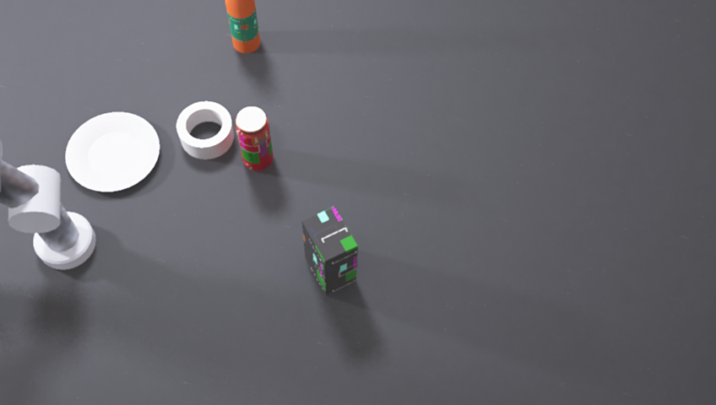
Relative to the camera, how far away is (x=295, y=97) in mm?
1706

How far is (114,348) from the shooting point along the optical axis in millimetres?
1446

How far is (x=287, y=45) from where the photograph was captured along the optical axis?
5.809ft

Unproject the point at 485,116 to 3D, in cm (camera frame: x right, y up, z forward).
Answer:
(27.0, 18.2, 169.4)

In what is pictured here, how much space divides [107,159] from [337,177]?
46.8 centimetres

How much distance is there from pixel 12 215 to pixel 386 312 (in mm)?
673

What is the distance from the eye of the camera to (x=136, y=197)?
1.588 meters

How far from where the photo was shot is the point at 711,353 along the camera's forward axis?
1465 millimetres

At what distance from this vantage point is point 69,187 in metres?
1.595

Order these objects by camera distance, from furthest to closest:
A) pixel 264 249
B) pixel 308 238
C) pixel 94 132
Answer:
pixel 94 132
pixel 264 249
pixel 308 238

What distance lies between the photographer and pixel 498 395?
4.662 ft

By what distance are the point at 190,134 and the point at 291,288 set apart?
1.331ft

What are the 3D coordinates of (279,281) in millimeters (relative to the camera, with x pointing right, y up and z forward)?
(-148, -150, 1512)

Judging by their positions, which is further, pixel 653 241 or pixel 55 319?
pixel 653 241

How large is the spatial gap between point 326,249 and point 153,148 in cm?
48.4

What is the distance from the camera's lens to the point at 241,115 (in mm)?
1505

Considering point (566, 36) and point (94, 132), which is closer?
point (94, 132)
